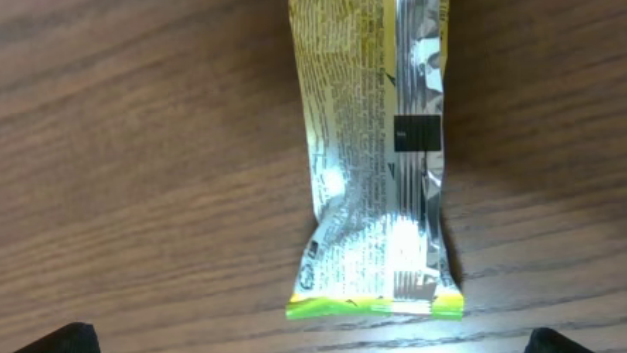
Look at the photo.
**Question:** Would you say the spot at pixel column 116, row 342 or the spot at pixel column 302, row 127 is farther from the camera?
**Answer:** The spot at pixel column 116, row 342.

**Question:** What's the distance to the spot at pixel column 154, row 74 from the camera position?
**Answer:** Around 0.178 m.

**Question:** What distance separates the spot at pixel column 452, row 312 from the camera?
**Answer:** Around 0.149 m.

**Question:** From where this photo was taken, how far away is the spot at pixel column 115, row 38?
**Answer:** Around 0.181 m.

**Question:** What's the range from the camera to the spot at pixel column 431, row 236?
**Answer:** Around 0.134 m.

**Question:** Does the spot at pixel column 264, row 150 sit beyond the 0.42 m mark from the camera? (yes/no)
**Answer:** No.

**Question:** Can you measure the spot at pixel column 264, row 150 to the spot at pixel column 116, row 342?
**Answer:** Around 0.111 m.

